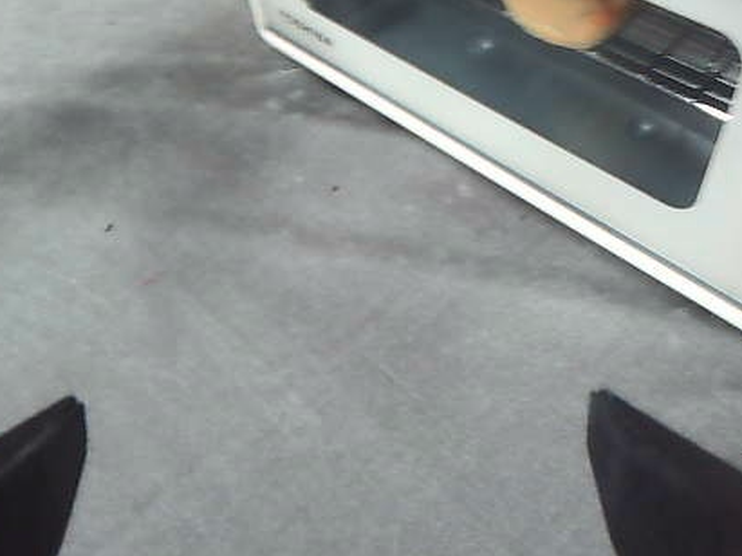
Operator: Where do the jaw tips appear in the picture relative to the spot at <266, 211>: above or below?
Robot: below
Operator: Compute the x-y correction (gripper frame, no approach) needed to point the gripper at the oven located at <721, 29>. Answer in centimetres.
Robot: 11.6cm to the right, then 3.8cm up
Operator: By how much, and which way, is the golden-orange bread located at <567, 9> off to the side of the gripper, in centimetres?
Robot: 9.2cm to the right
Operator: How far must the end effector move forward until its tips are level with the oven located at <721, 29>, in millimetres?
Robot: 148mm
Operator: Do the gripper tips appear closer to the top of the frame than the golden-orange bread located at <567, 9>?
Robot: no
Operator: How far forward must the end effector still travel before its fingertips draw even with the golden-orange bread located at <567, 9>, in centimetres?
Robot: 23.1cm
